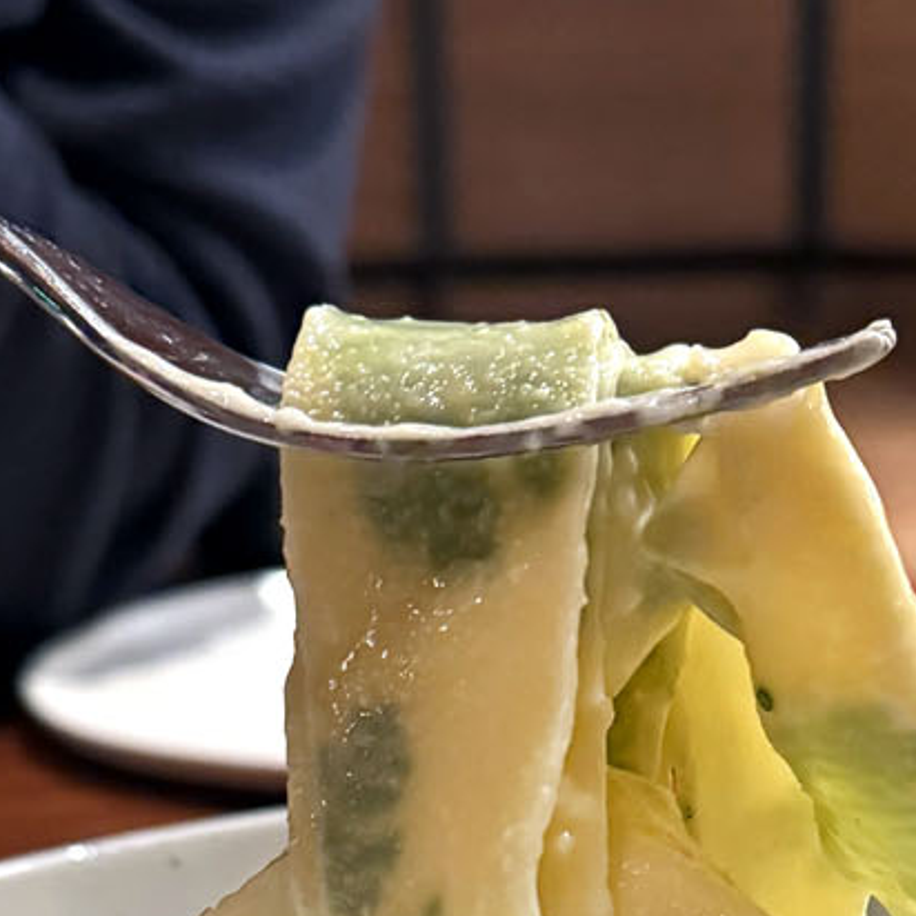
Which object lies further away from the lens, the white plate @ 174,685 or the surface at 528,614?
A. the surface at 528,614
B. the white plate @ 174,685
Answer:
B.
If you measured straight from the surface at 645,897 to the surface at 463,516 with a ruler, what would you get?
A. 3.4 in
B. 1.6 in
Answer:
B.
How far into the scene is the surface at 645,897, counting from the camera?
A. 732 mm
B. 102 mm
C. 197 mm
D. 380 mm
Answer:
D.
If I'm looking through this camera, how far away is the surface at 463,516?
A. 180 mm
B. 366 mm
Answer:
B.
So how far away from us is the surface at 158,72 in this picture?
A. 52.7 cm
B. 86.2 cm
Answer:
B.
